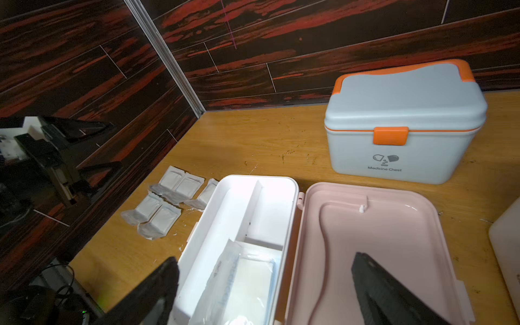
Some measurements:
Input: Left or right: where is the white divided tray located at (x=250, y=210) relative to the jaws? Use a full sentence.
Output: To bring the tool in line with the white divided tray located at (x=250, y=210), nudge it left.
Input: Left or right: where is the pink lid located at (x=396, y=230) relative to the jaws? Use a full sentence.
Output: To bring the tool in line with the pink lid located at (x=396, y=230), nudge it right.
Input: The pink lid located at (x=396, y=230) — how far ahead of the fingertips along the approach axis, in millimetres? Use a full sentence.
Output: The forward distance from the fingertips along the gripper's axis to the pink lid located at (x=396, y=230) is 109mm.
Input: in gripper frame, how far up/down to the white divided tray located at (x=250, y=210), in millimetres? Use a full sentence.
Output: For the arm to point straight at the white divided tray located at (x=250, y=210), its up/down shift in the end effector's frame is 112mm down.
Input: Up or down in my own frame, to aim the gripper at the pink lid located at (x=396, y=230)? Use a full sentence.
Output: In the end effector's frame, pointing straight at the pink lid located at (x=396, y=230) requires the gripper to move down.
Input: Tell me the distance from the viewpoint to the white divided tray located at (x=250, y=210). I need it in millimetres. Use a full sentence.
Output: The white divided tray located at (x=250, y=210) appears at a camera distance of 297mm.
